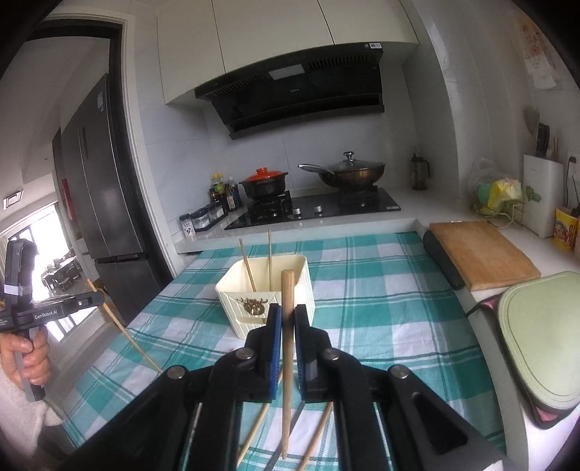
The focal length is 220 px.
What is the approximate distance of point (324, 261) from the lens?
2.172 ft

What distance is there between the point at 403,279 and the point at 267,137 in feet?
3.662

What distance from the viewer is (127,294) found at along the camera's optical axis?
1245 millimetres

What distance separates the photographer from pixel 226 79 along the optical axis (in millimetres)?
772

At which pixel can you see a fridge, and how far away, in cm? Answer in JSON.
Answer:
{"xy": [105, 203], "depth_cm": 93.1}

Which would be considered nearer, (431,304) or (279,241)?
(431,304)

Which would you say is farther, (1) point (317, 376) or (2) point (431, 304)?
(2) point (431, 304)

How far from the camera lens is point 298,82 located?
0.868 meters

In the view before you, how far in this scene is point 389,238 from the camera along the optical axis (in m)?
0.689

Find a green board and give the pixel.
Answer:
[540,333]

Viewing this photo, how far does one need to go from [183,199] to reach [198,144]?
15.70 inches

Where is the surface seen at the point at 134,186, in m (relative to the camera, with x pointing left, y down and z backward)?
(0.688, -0.291, -0.807)

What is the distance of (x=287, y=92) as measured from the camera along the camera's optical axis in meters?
0.923

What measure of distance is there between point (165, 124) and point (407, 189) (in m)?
1.327

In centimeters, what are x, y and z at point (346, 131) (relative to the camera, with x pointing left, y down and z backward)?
(-34.0, -67.1, -109.7)

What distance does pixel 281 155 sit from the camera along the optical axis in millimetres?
1250

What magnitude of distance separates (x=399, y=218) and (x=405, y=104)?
80.3 cm

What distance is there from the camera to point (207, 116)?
1.218 meters

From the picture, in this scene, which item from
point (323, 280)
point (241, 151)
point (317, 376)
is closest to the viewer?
point (317, 376)
